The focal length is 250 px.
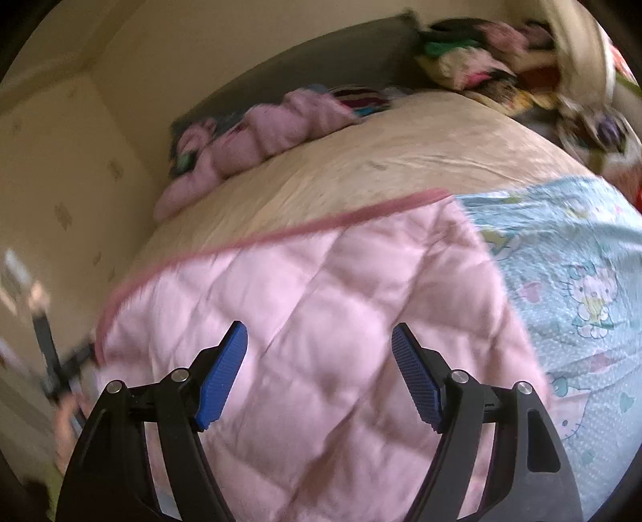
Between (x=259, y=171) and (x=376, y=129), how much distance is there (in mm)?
557

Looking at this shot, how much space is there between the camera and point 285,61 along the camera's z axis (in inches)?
51.16

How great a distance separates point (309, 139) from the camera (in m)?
1.078

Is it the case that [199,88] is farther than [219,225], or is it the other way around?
[199,88]

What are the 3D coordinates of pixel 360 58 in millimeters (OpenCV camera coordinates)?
(276, -1358, 1193)

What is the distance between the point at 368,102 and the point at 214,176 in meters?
0.916

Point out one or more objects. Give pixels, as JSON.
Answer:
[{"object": "blanket", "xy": [570, 281]}, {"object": "jacket", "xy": [321, 321]}]

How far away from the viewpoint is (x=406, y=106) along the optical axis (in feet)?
3.111

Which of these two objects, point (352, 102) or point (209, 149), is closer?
point (352, 102)

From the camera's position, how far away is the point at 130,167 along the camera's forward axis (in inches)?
75.29

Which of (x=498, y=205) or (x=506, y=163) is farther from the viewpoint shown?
(x=506, y=163)

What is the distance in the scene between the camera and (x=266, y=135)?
1044 mm

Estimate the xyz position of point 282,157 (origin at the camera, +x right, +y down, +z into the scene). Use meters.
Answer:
(-0.170, -0.494, 1.061)

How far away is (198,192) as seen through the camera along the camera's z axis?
1241 mm

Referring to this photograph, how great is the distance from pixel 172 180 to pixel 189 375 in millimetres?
1710

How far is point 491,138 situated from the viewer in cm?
46.0

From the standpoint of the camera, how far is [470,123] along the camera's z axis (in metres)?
0.570

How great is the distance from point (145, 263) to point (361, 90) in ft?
4.460
